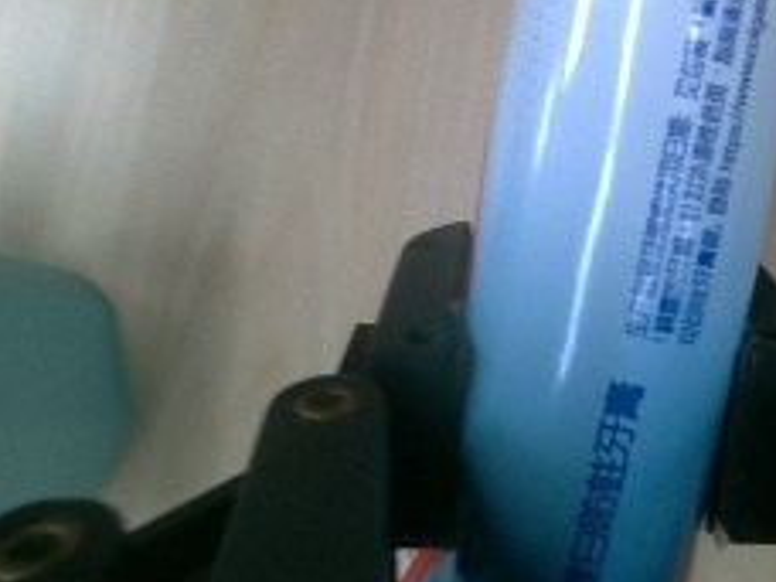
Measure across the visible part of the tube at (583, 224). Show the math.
Real span ≈ 2.9 cm
Edge pixels: (482, 206), (757, 255)
Span in pixels = √((757 - 482)² + (255 - 206)²) = 279 px
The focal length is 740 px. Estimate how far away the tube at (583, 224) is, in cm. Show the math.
Distance from the camera = focal length × real span / span in pixels = 740 × 2.9 / 279 = 7.7 cm
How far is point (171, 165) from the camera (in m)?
0.195
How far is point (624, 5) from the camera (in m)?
0.069
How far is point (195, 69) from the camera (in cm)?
19.7
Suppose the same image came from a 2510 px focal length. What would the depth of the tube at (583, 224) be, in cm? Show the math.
Distance from the camera = focal length × real span / span in pixels = 2510 × 2.9 / 279 = 26.1 cm
